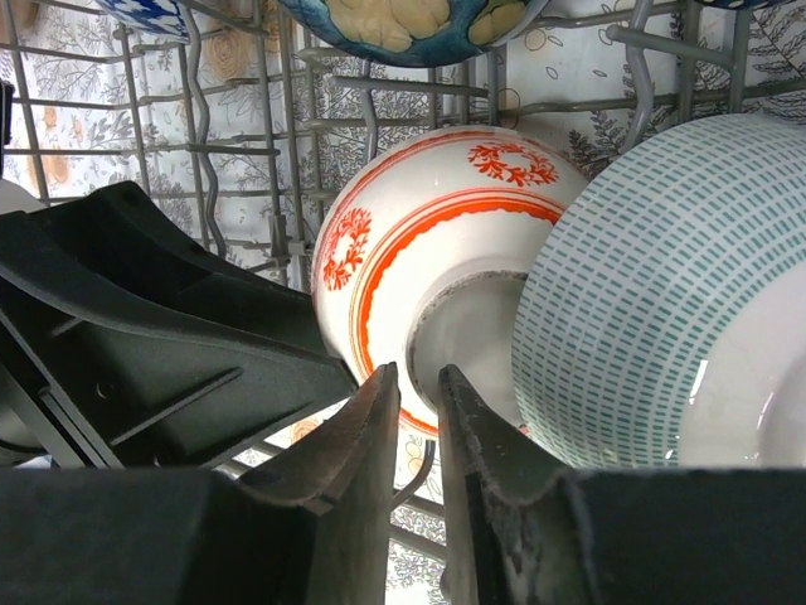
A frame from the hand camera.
distance, fingertips to the dark blue bowl at (401, 32) (centimetres) = 9.7
